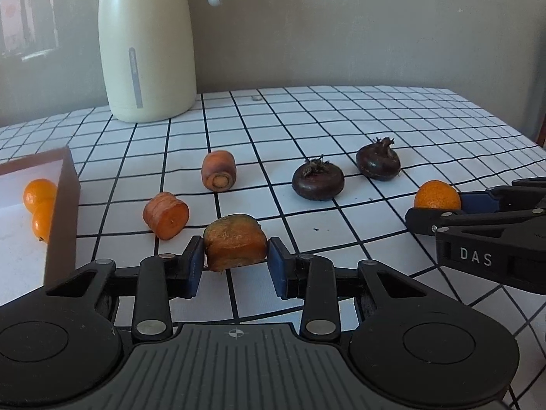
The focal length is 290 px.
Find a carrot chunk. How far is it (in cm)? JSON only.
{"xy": [235, 247], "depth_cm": 13.7}
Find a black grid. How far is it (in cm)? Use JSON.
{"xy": [353, 124], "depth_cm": 35.7}
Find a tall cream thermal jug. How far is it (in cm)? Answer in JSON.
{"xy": [147, 38], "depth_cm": 31.5}
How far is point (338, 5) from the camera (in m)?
0.439
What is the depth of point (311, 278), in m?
0.086
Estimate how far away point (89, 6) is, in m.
0.382
